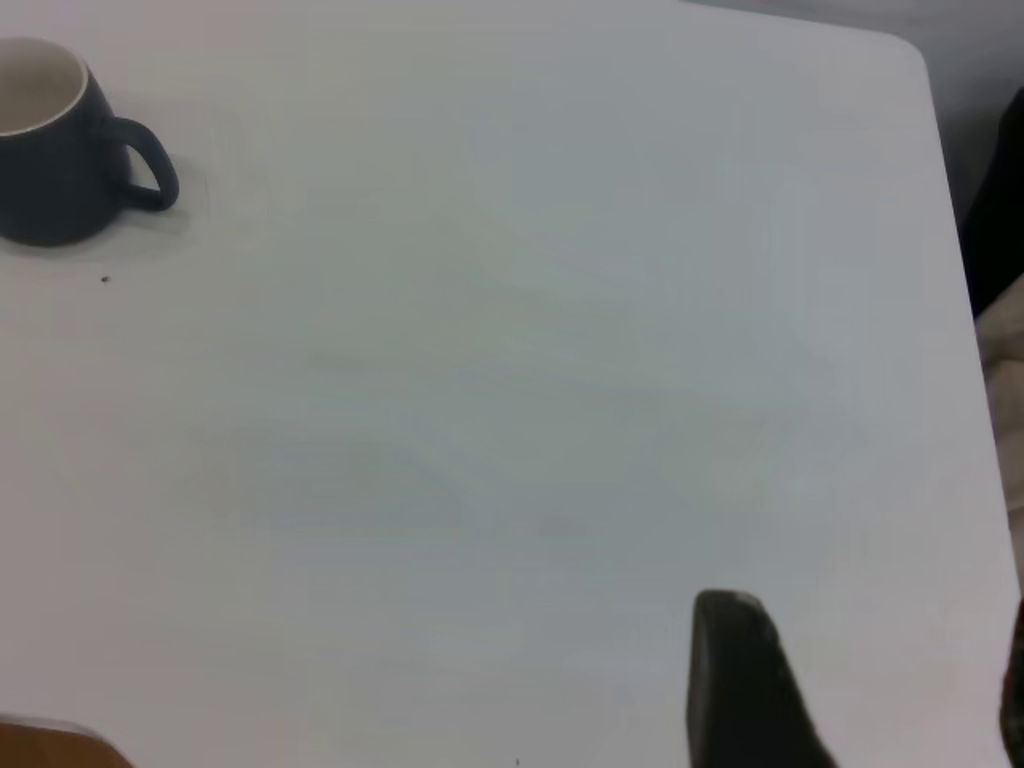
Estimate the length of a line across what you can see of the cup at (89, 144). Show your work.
Actual span ≈ 9.9 cm
Opposite edges: (89, 67), (89, 237)
Apparent span = 237 - 67 = 170 px
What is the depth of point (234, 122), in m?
0.627
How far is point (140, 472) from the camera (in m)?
0.500
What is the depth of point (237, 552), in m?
0.483
